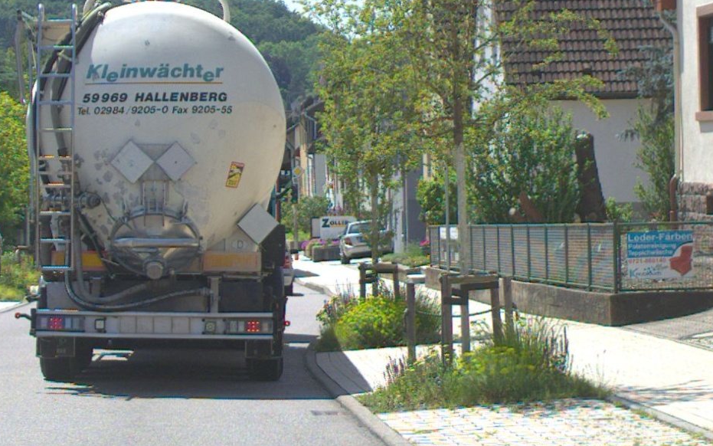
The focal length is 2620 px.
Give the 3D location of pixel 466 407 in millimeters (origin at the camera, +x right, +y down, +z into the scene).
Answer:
(886, 1487, 21339)

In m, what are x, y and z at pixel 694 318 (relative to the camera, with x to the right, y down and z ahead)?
(4.17, 1.18, 32.60)

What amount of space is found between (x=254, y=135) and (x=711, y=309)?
34.1ft

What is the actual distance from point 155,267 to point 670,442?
8.68 meters

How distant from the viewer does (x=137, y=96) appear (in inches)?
963

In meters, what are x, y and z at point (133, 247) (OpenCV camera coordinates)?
(-2.11, 0.22, 24.78)

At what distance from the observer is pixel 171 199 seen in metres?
24.5

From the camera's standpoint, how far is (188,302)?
24.9m

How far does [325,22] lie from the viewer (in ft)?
114

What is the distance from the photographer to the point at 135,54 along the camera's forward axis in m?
24.6

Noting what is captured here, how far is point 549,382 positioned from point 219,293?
4253 millimetres

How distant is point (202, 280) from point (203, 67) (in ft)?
6.88

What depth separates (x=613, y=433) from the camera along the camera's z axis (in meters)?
18.2

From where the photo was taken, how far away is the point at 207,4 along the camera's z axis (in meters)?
24.9

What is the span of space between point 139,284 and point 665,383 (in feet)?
17.9

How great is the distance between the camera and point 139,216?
965 inches

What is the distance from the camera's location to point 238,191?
24.7 meters
